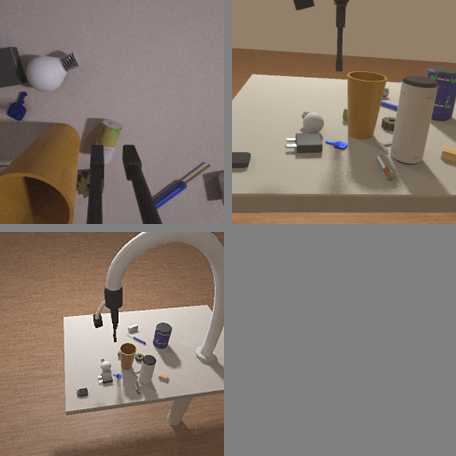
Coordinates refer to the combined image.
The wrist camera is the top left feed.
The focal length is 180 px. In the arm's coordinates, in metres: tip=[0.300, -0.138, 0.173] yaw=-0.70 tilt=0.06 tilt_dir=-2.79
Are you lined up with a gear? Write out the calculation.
Gear: pixel (83, 182)
Going straight down, the gripper lands at: (109, 107)
Offset right in the image ≈ -0.032 m
Offset up in the image ≈ -0.104 m
Image right, in the arm's axes = (cos(yaw), sin(yaw)) = (cos(-0.70), sin(-0.70)) = (0.765, -0.644)
Image up, in the arm's axes = (-sin(yaw), cos(yaw)) = (0.644, 0.765)
Move = offset right * image right + offset up * image up = -0.032 * (0.765, -0.644) + (-0.104) * (0.644, 0.765) = (-0.091, -0.059) m
New position = tip + move = (0.300, -0.138) + (-0.091, -0.059) = (0.209, -0.197) m
Distance to move = sqrt((-0.091)^2 + (-0.059)^2) = 0.108 m
Lined up (within 0.02 m)? 0.108 >= 0.02, so no
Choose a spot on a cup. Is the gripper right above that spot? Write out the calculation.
Cup: pixel (33, 193)
Going straight down, the gripper lands at: (109, 107)
Offset right in the image ≈ -0.077 m
Offset up in the image ≈ -0.071 m
Image right, in the arm's axes = (cos(yaw), sin(yaw)) = (cos(-0.70), sin(-0.70)) = (0.765, -0.644)
Image up, in the arm's axes = (-sin(yaw), cos(yaw)) = (0.644, 0.765)
Move = offset right * image right + offset up * image up = -0.077 * (0.765, -0.644) + (-0.071) * (0.644, 0.765) = (-0.105, -0.005) m
New position = tip + move = (0.300, -0.138) + (-0.105, -0.005) = (0.195, -0.143) m
Distance to move = sqrt((-0.105)^2 + (-0.005)^2) = 0.105 m
Lined up (within 0.02 m)? 0.105 >= 0.02, so no
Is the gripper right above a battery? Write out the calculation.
Battery: pixel (109, 137)
Going straight down, the gripper lands at: (109, 107)
Offset right in the image ≈ 0.000 m
Offset up in the image ≈ -0.030 m
Image right, in the arm's axes = (cos(yaw), sin(yaw)) = (cos(-0.70), sin(-0.70)) = (0.765, -0.644)
Image up, in the arm's axes = (-sin(yaw), cos(yaw)) = (0.644, 0.765)
Move = offset right * image right + offset up * image up = 0.000 * (0.765, -0.644) + (-0.030) * (0.644, 0.765) = (-0.019, -0.023) m
New position = tip + move = (0.300, -0.138) + (-0.019, -0.023) = (0.281, -0.161) m
Distance to move = sqrt((-0.019)^2 + (-0.023)^2) = 0.030 m
Lined up (within 0.02 m)? 0.030 >= 0.02, so no
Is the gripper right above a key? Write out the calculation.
Key: pixel (17, 108)
Going straight down, the gripper lands at: (109, 107)
Offset right in the image ≈ -0.115 m
Offset up in the image ≈ -0.003 m
Image right, in the arm's axes = (cos(yaw), sin(yaw)) = (cos(-0.70), sin(-0.70)) = (0.765, -0.644)
Image up, in the arm's axes = (-sin(yaw), cos(yaw)) = (0.644, 0.765)
Move = offset right * image right + offset up * image up = -0.115 * (0.765, -0.644) + (-0.003) * (0.644, 0.765) = (-0.090, 0.072) m
New position = tip + move = (0.300, -0.138) + (-0.090, 0.072) = (0.210, -0.066) m
Distance to move = sqrt((-0.090)^2 + 0.072^2) = 0.115 m
Lined up (within 0.02 m)? 0.115 >= 0.02, so no
